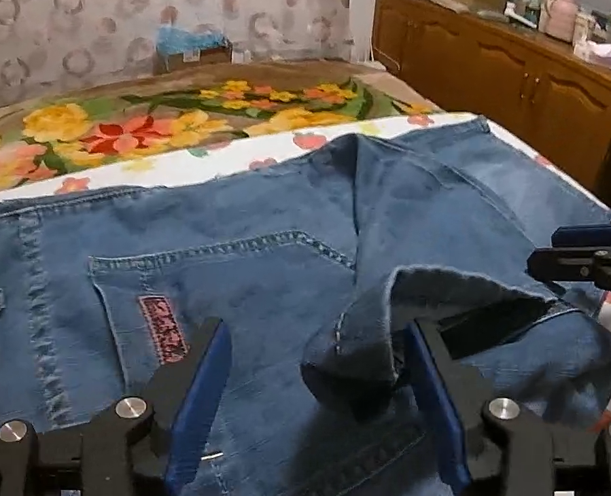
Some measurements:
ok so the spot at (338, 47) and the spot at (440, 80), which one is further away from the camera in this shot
the spot at (338, 47)
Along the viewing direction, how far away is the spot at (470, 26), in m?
1.50 metres
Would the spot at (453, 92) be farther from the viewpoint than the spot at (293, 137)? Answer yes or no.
yes
